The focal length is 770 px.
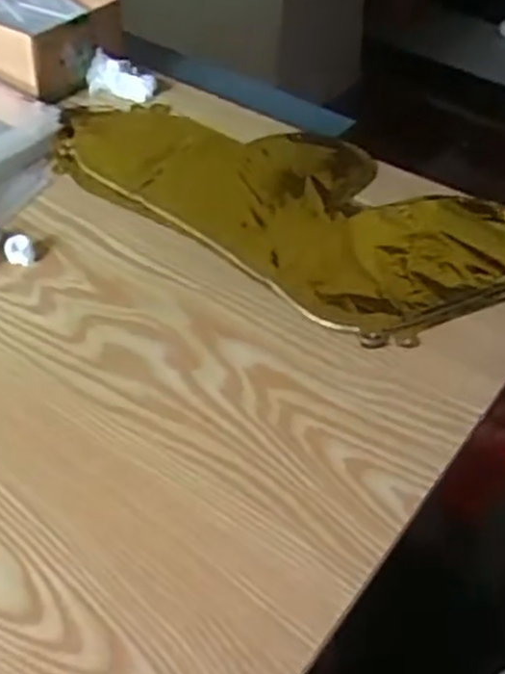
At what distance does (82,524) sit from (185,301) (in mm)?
202

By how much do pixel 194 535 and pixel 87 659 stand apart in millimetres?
90

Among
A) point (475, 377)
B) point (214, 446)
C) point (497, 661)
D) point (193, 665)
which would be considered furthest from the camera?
point (497, 661)

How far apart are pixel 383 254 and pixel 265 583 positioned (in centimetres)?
31.3

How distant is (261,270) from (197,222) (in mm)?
77

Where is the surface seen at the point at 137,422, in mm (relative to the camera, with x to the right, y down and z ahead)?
(-74, 55, 487)

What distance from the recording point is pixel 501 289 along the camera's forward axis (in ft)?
2.01

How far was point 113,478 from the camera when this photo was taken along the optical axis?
453 millimetres

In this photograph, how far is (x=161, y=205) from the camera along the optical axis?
65.6cm

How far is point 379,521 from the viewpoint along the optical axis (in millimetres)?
443

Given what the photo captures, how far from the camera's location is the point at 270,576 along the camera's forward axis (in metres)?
0.41

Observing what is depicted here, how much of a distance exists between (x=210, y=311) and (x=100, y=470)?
0.16 m

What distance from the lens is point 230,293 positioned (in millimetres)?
584

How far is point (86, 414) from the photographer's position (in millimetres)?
489

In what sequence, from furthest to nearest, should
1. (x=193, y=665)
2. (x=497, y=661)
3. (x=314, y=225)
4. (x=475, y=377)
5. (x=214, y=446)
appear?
1. (x=497, y=661)
2. (x=314, y=225)
3. (x=475, y=377)
4. (x=214, y=446)
5. (x=193, y=665)

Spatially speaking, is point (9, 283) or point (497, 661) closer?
point (9, 283)

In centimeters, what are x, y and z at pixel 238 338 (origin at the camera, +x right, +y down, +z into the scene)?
(-1.1, 0.2, 55.0)

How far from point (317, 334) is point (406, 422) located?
3.76 inches

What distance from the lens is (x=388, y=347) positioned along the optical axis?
55.4cm

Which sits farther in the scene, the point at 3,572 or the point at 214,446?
the point at 214,446

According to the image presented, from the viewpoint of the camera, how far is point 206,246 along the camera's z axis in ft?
2.05

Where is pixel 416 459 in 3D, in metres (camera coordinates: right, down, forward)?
(0.102, 0.077, 0.480)
